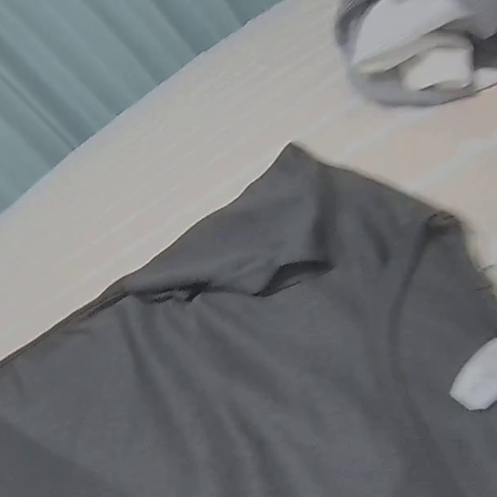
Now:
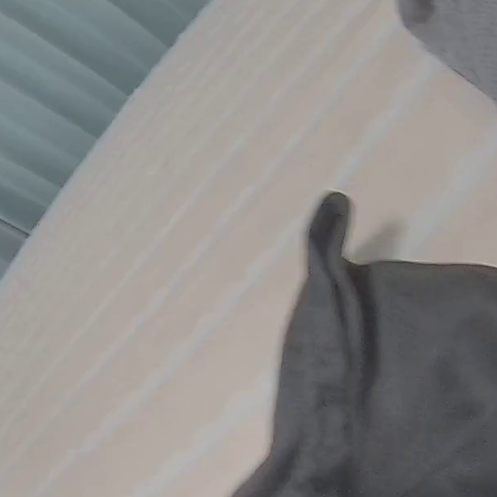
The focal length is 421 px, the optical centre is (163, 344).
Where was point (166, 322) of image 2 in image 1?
[154, 186]
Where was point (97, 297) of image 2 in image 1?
[117, 178]
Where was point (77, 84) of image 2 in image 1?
[155, 33]
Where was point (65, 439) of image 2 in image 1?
[66, 252]
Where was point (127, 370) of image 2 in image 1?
[121, 211]
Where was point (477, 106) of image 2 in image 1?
[348, 90]
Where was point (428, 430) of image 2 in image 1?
[241, 202]
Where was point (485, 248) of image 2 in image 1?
[307, 147]
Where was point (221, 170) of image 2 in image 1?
[220, 111]
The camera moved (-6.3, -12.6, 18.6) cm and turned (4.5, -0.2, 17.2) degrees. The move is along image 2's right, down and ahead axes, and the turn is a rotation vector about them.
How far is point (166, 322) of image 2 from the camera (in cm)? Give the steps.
Match in image 1: (154, 186)
Lens distortion: too large to triangulate
Depth ≈ 32.6 cm
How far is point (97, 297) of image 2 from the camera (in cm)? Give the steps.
Match in image 1: (117, 178)
Lens distortion: too large to triangulate
Depth ≈ 47.1 cm
